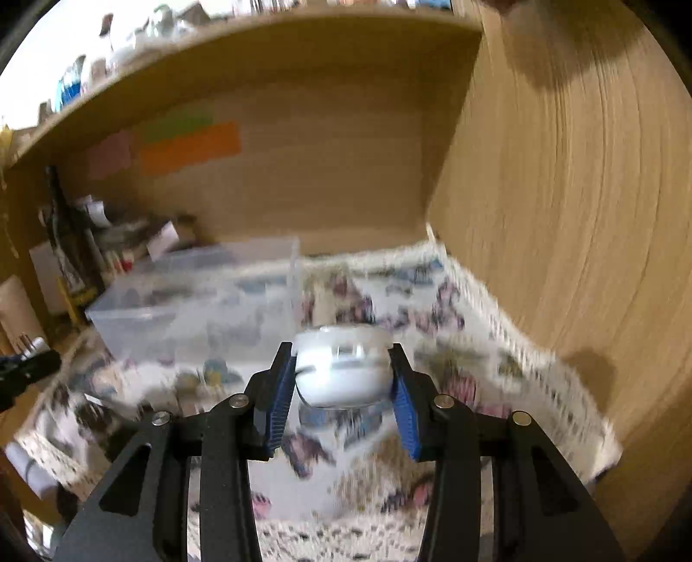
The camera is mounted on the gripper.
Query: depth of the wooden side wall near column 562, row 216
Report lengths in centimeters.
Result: 15 cm or so.
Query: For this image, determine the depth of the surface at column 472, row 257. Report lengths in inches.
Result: The camera is 12 in from the surface at column 472, row 257.
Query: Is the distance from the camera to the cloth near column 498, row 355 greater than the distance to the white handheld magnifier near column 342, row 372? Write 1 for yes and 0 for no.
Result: 1
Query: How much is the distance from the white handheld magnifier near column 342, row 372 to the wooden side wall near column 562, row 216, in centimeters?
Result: 21 cm
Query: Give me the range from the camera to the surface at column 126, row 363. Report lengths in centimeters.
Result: Its depth is about 24 cm.
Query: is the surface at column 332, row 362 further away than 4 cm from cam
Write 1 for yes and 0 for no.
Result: 1
